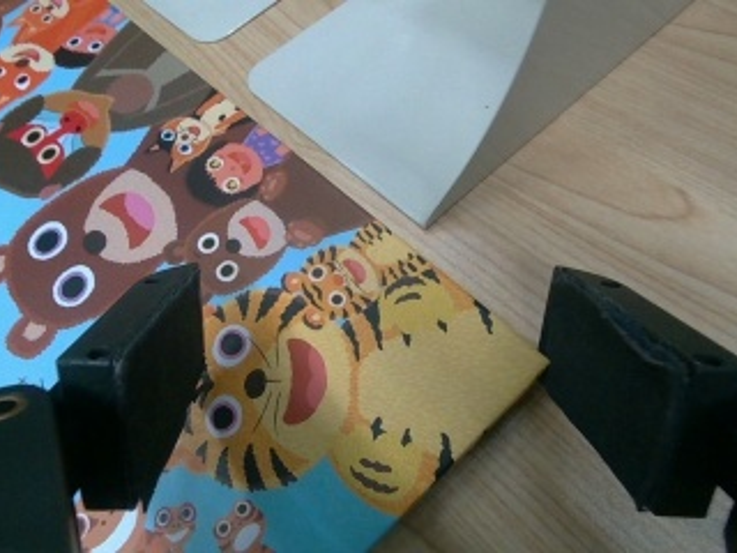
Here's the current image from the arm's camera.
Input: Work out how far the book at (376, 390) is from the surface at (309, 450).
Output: approximately 1.8 centimetres
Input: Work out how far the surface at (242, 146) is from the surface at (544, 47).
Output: approximately 7.7 centimetres
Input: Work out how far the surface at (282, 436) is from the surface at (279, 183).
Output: approximately 6.3 centimetres
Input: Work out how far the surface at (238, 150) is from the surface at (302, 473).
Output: approximately 8.5 centimetres
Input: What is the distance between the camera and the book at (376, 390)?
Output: approximately 10.1 centimetres
